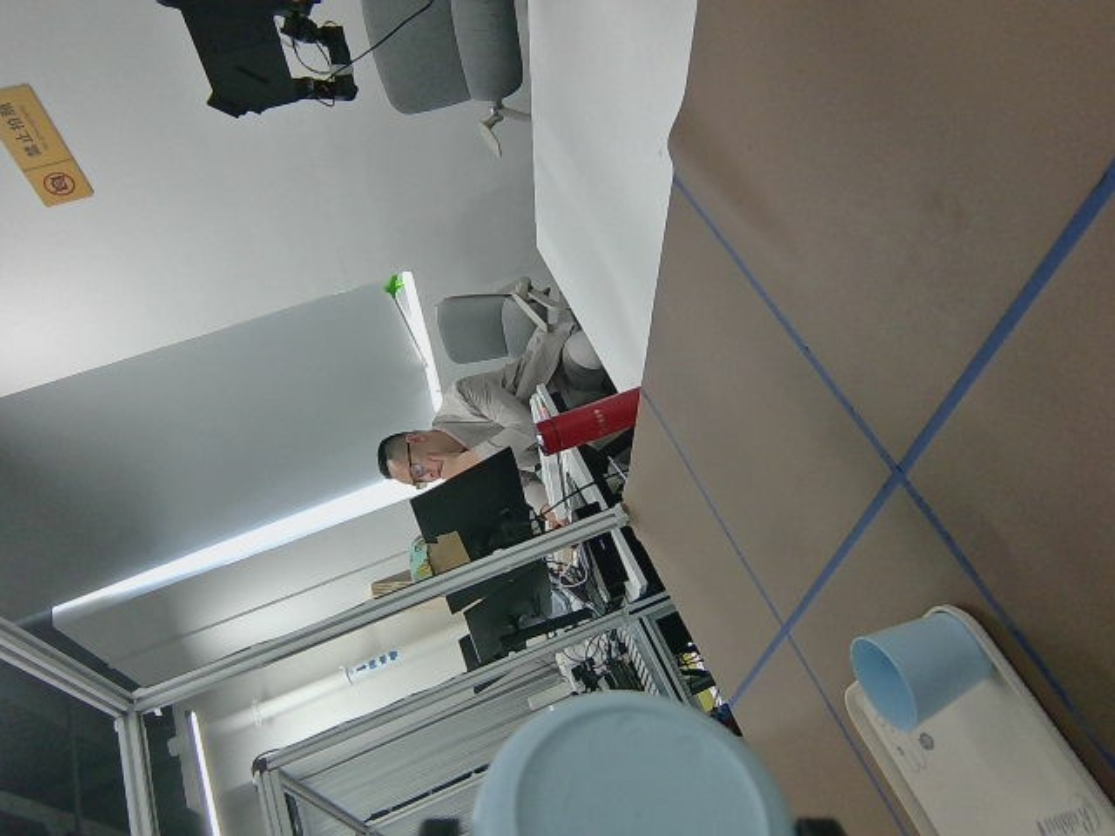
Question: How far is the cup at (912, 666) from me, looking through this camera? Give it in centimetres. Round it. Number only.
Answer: 61

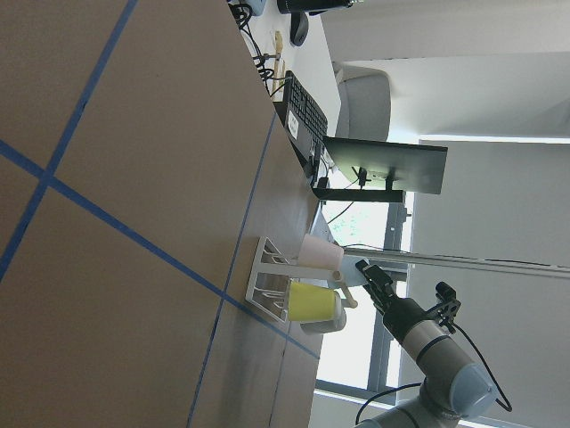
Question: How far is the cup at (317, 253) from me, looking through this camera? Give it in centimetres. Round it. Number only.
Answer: 81

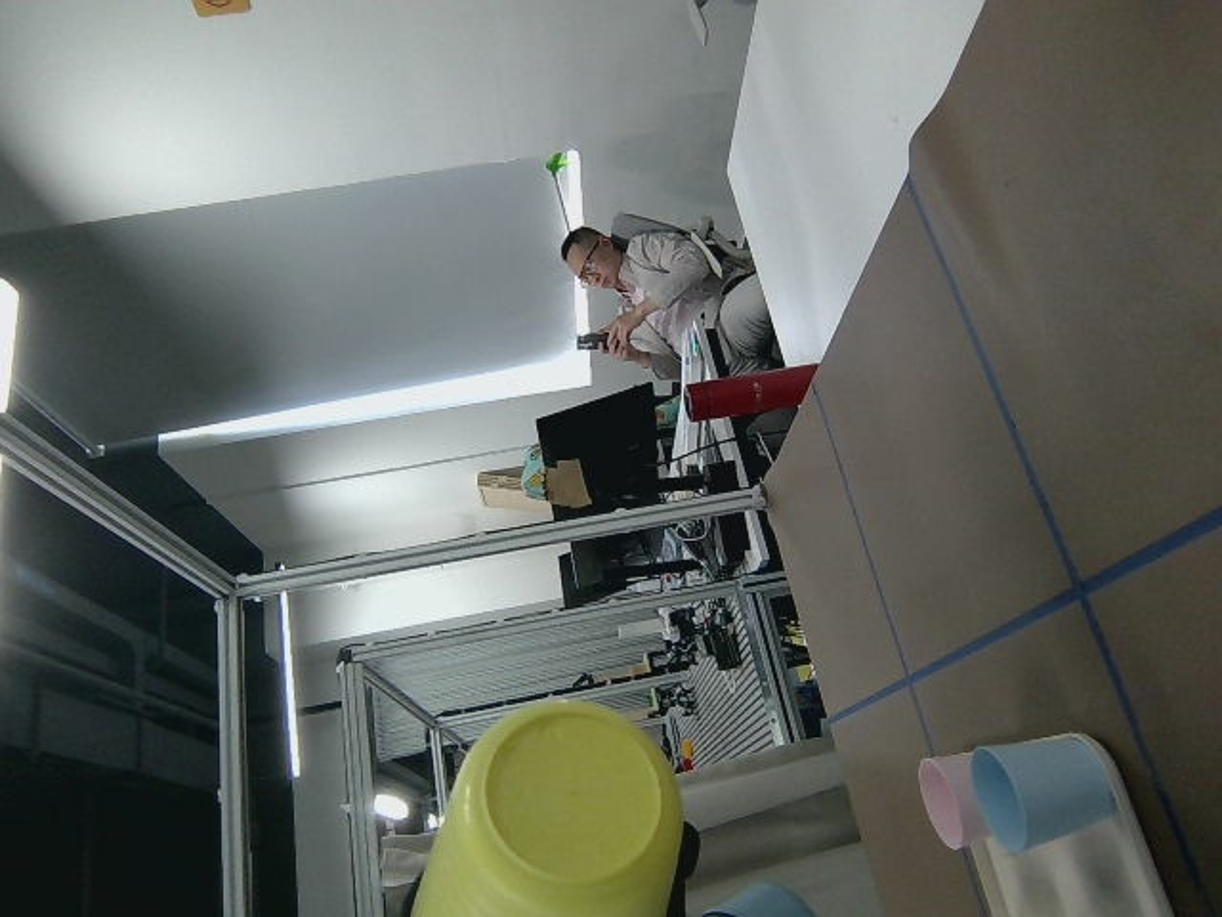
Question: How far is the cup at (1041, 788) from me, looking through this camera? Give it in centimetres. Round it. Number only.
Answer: 63

